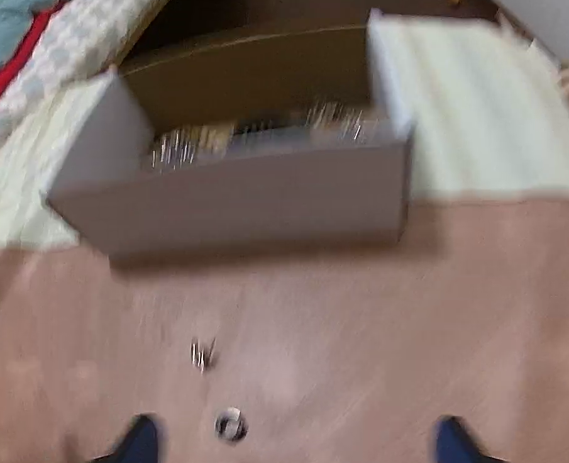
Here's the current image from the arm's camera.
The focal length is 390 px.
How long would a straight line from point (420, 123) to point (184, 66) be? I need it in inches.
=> Best guess: 6.4 in.
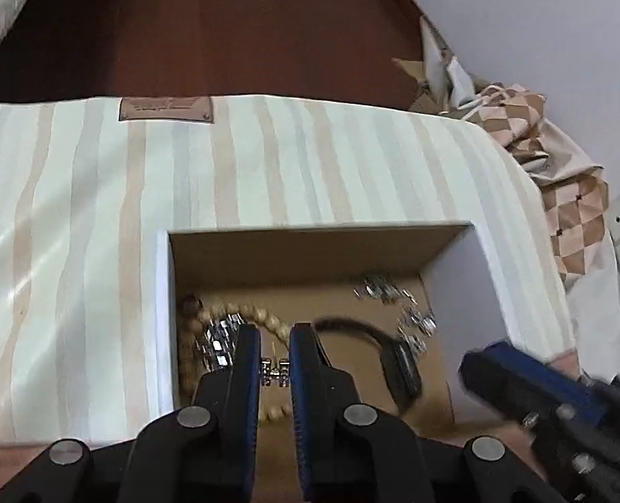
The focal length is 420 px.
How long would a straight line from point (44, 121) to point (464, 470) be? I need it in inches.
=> Best guess: 13.5 in.
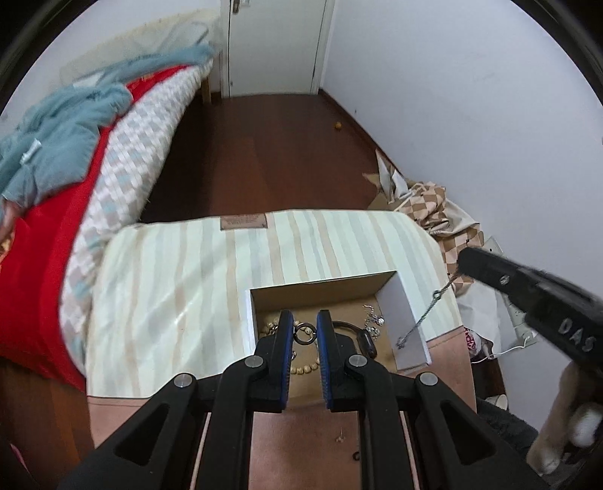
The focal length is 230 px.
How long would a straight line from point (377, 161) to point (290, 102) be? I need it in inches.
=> Best guess: 40.0 in.
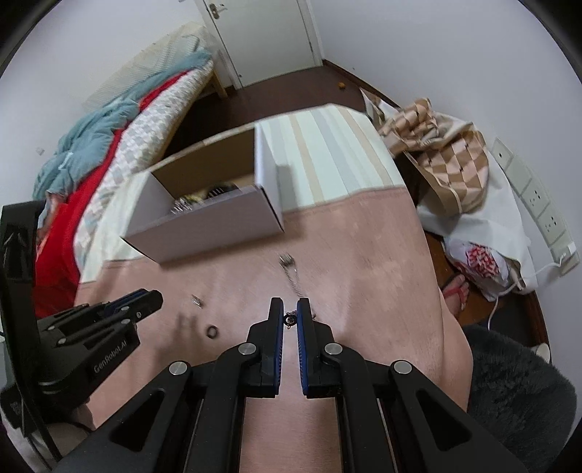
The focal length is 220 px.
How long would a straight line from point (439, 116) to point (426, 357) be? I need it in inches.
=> Best guess: 31.5 in.
